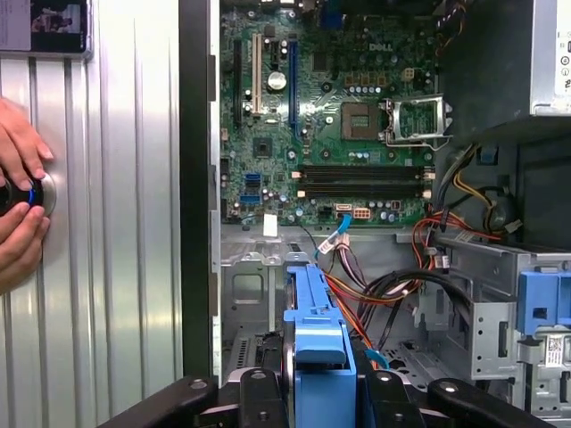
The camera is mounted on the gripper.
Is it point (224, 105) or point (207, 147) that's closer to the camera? point (207, 147)
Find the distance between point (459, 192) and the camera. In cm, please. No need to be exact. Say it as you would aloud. forty-two centimetres
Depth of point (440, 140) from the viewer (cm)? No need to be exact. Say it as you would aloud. thirty-nine centimetres
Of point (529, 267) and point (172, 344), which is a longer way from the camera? point (172, 344)
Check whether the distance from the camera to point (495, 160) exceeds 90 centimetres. no
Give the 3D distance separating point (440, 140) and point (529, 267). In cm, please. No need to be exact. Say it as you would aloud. seventeen centimetres
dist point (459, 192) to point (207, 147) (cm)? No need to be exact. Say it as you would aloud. thirty-two centimetres
